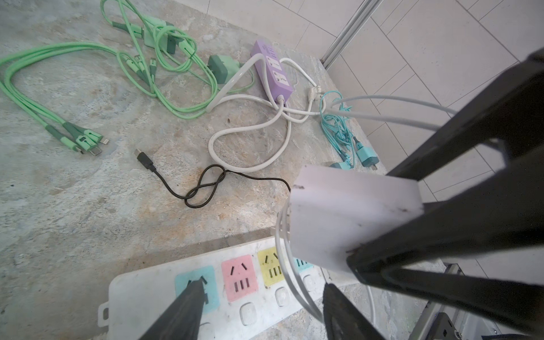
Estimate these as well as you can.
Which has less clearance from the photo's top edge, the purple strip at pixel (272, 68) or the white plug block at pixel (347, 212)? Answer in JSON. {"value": "the purple strip"}
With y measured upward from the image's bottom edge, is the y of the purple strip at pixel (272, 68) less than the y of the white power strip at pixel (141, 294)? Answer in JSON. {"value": "no"}
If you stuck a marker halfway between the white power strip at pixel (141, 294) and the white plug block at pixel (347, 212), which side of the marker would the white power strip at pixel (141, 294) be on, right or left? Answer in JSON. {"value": "left"}
